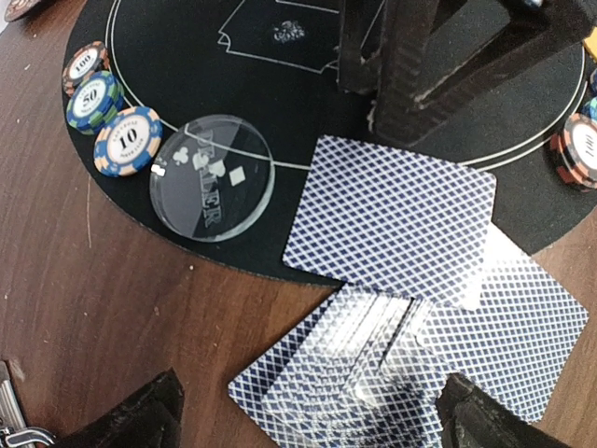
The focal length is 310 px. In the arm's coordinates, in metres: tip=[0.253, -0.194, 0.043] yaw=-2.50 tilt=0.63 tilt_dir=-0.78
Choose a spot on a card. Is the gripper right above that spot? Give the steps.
Card: at (390, 219)
Going straight down, the gripper lands at: (315, 380)
Error right in the picture ≈ 0.030 m
Error up in the picture ≈ 0.066 m
Picture right, in the arm's axes = (cos(yaw), sin(yaw)) = (cos(-2.50), sin(-2.50)) = (-0.801, -0.598)
Picture up, in the arm's axes = (-sin(yaw), cos(yaw)) = (0.598, -0.801)
Move = error right * picture right + error up * picture up = 0.030 * (-0.801, -0.598) + 0.066 * (0.598, -0.801) = (0.015, -0.071) m
Target = tip + move = (0.253, -0.194) + (0.015, -0.071) = (0.268, -0.265) m
Distance to move = sqrt(0.015^2 + (-0.071)^2) = 0.073 m
Lined up (within 0.02 m)? 0.073 >= 0.02, so no
